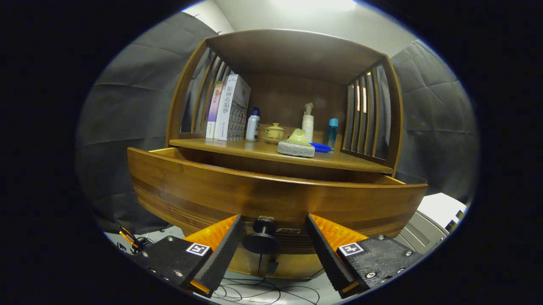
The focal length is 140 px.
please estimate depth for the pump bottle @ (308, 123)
Around 19.1 inches.
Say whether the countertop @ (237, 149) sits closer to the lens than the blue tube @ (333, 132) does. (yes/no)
Yes.
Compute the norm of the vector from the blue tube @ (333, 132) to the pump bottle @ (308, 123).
Around 4.0 inches.
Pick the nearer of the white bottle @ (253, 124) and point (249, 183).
Point (249, 183).
